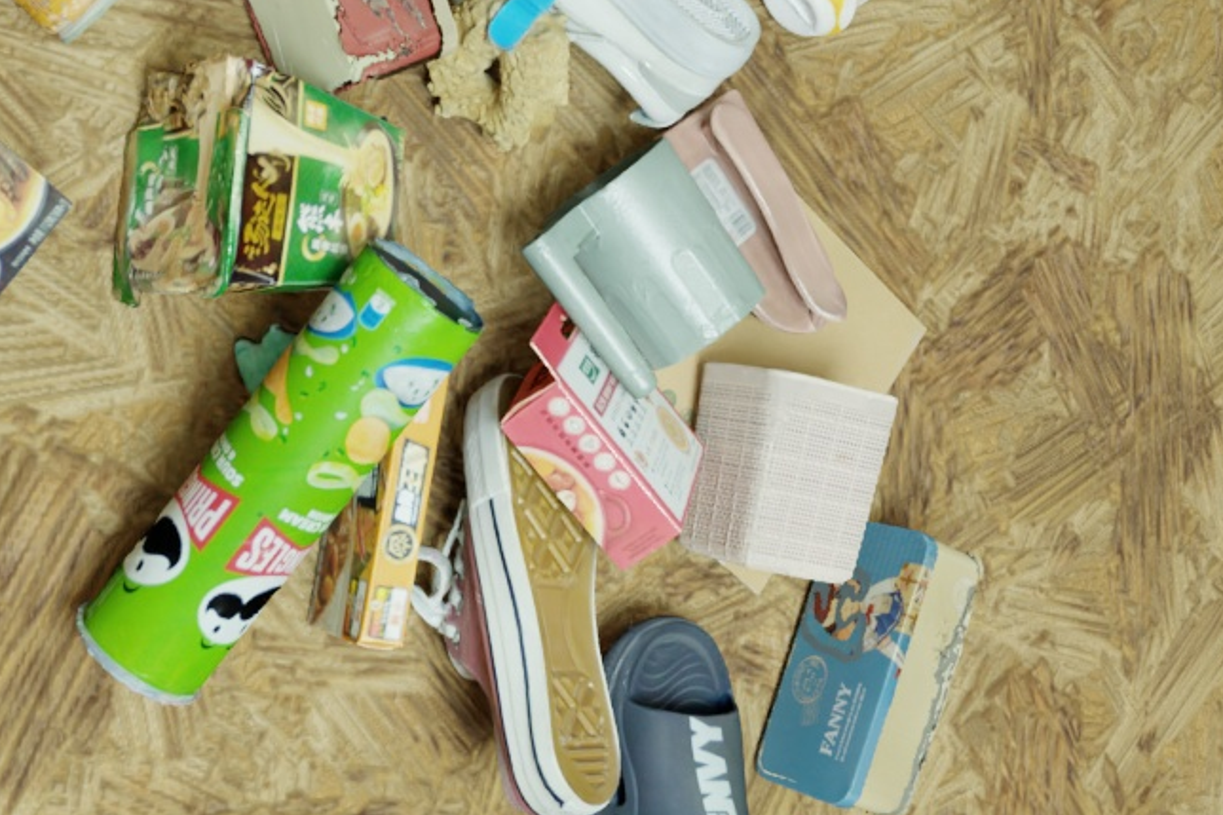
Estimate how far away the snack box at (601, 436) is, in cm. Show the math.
Edge pixels: (531, 345), (682, 521)
Physical size parallel to the image plane ≈ 12.4 cm
Size in the image = √((682 - 531)² + (521 - 345)²) = 232 px
Focal length ≈ 1740 px
Depth = focal length × physical size / size in the image = 1740 × 12.4 / 232 = 93.0 cm
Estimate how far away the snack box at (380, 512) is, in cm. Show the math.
Edge pixels: (447, 377), (395, 647)
Physical size parallel to the image plane ≈ 14.1 cm
Size in the image = √((447 - 395)² + (647 - 377)²) = 275 px
Depth = focal length × physical size / size in the image = 1740 × 14.1 / 275 = 89.2 cm
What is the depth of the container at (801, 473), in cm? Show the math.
Edge pixels: (802, 374), (767, 573)
Physical size parallel to the image plane ≈ 11.6 cm
Size in the image = √((802 - 767)² + (573 - 374)²) = 202 px
Depth = focal length × physical size / size in the image = 1740 × 11.6 / 202 = 99.9 cm
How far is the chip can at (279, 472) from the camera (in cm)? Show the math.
Edge pixels: (437, 272), (117, 677)
Physical size parallel to the image plane ≈ 24.5 cm
Size in the image = √((437 - 117)² + (677 - 272)²) = 516 px
Depth = focal length × physical size / size in the image = 1740 × 24.5 / 516 = 82.6 cm
